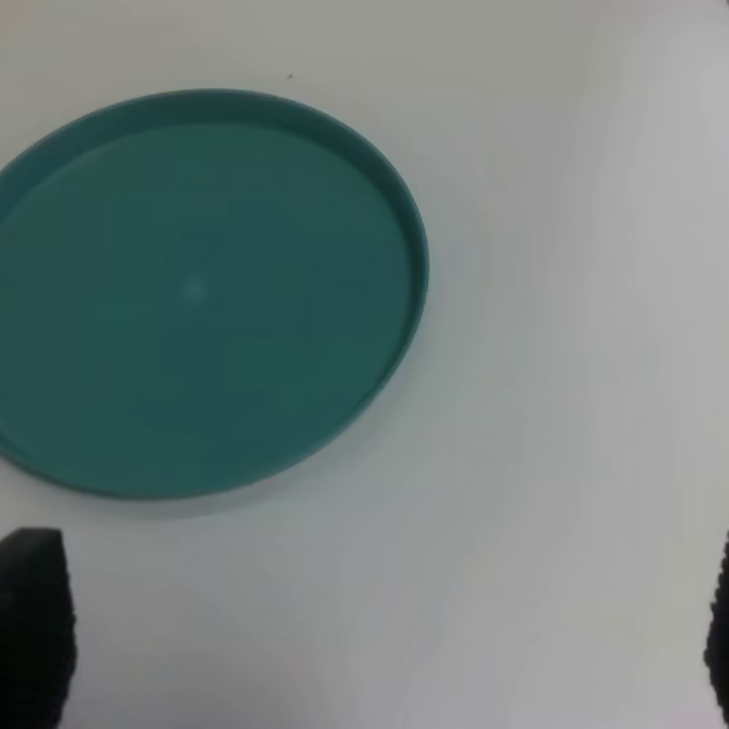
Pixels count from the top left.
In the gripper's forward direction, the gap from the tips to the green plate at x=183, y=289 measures 31.9 cm.
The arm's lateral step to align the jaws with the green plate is 9.3 cm to the left.
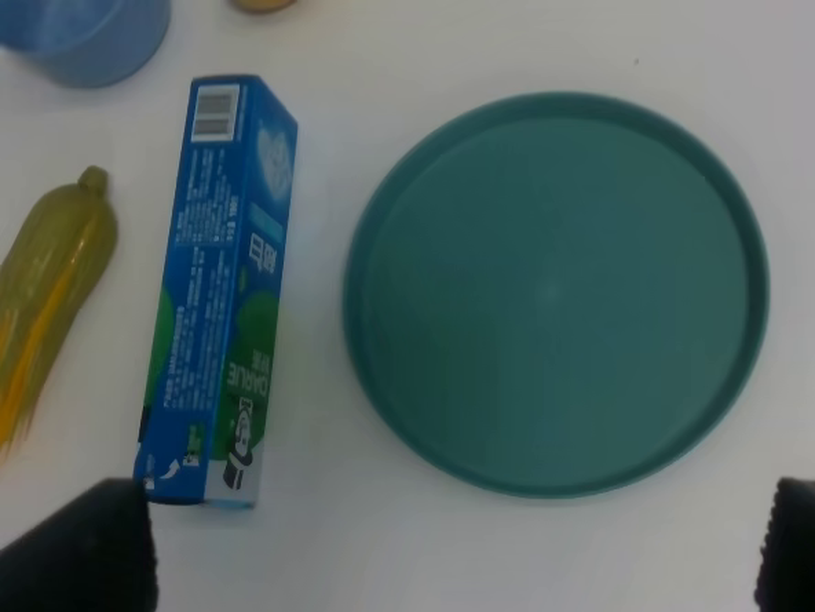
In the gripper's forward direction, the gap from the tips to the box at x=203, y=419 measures 28.0 cm.
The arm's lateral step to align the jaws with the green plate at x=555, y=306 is 6.1 cm to the right.
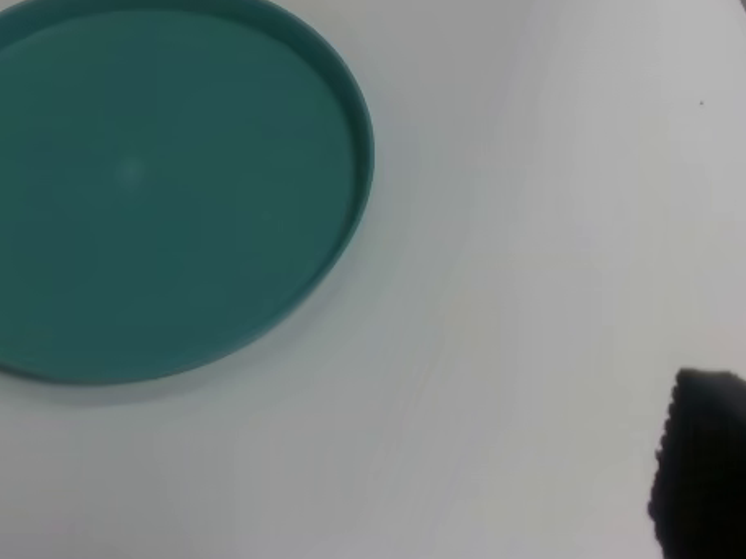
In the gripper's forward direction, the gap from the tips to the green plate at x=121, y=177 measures 32.8 cm.
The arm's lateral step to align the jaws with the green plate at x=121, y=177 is 6.7 cm to the left.
